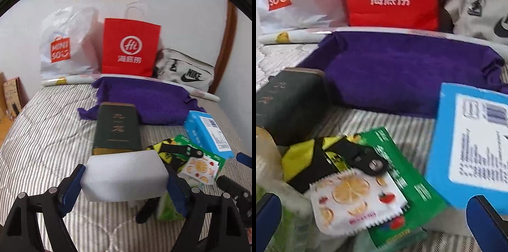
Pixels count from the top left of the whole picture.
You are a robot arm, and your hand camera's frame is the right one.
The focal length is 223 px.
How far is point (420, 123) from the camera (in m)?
0.289
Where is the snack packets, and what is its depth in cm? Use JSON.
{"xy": [359, 200], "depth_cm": 15.2}
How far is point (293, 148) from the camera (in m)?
0.234
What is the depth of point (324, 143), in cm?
24.8
